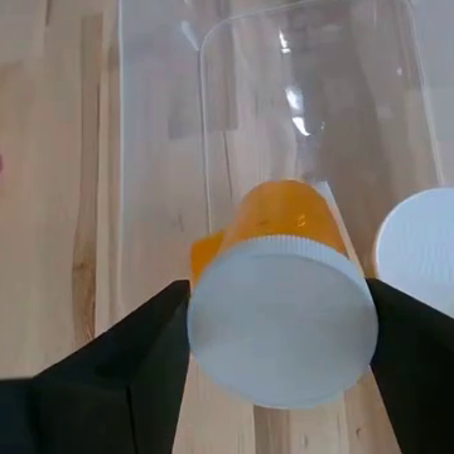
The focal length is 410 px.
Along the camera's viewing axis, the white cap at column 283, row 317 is 9.0 cm out.
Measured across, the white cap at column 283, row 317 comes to 4.2 cm.
